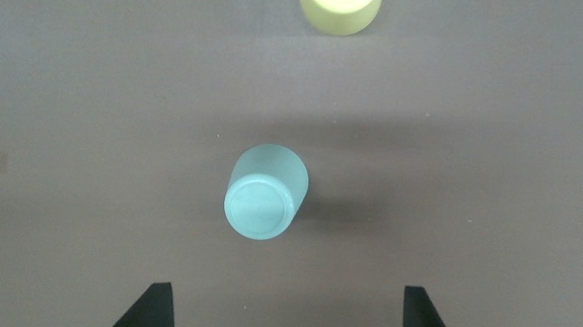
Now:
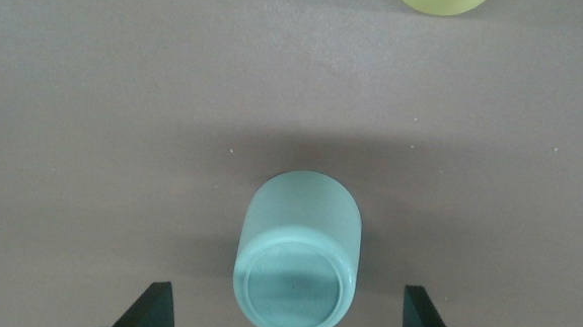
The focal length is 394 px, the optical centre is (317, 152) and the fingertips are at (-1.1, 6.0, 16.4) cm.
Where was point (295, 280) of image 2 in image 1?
[259, 204]
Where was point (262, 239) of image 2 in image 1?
[238, 183]
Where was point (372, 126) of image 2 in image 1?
[307, 110]
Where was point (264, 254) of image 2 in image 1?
[239, 191]
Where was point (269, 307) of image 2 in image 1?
[245, 221]
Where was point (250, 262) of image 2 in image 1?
[233, 196]
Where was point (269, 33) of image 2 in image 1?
[233, 57]
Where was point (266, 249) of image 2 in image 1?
[240, 188]
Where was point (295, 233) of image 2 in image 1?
[256, 177]
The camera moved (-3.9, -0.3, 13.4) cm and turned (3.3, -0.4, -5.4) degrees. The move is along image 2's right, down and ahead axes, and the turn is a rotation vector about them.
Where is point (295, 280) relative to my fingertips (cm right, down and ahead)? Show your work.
In image 1: (259, 204)
Lens distortion: small
Corrected for the turn = (259, 204) rotated by (-3.3, 0.4, 5.4) degrees = (256, 222)
Shift in y = 222 - 280 = -58 px
Pixels from centre = 222 - 152 = 70 px
Depth = (focal length * move down - pixels from centre * move ahead) / shift = (394 * (-0.3) - 70 * 13.4) / (-58) = (-118.2 - 938) / (-58) = -1056.2 / (-58) = 18.2 cm
Right of the camera = (x - centre x) * depth / focal length = (295 - 317) * 18.2 / 394 = -1.0 cm
Down from the camera = (y - centre y) * depth / focal length = (280 - 152) * 18.2 / 394 = 5.9 cm
Offset = (right, down, depth) - fingertips = (-1.0, 5.9, 18.2) - (-1.1, 6.0, 16.4) = (0.1, -0.1, 1.8) cm
Between the fingers? no
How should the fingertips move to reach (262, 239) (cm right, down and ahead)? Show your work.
In image 1: (238, 183)
Lens distortion: small
Corrected for the turn = (238, 183) rotated by (-3.3, 0.4, 5.4) degrees = (237, 198)
Shift in y = 198 - 239 = -41 px
Pixels from centre = 198 - 152 = 46 px
Depth = (focal length * move down - pixels from centre * move ahead) / shift = (394 * (-0.3) - 46 * 13.4) / (-41) = (-118.2 - 616.4) / (-41) = -734.6 / (-41) = 17.9 cm
Right of the camera = (x - centre x) * depth / focal length = (262 - 317) * 17.9 / 394 = -2.5 cm
Down from the camera = (y - centre y) * depth / focal length = (239 - 152) * 17.9 / 394 = 4.0 cm
Offset = (right, down, depth) - fingertips = (-2.5, 4.0, 17.9) - (-1.1, 6.0, 16.4) = (-1.4, -2.0, 1.5) cm
Between the fingers? no
